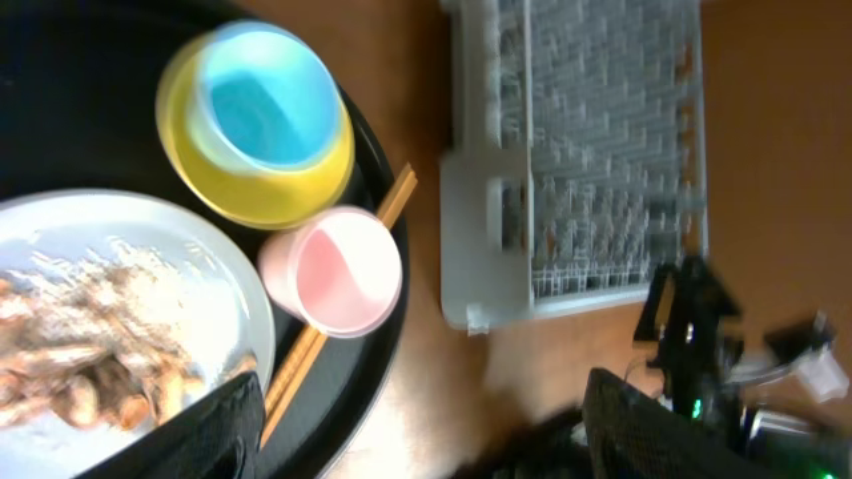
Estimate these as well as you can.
1. Were the white plate near x=63, y=224 exchanged with an item placed at the very middle of the picture, in which direction, left or right, would the item be carried?
left
2. Swinging the camera left or right would put the white plate near x=63, y=224 closer to the centre of view. Which is it?
left
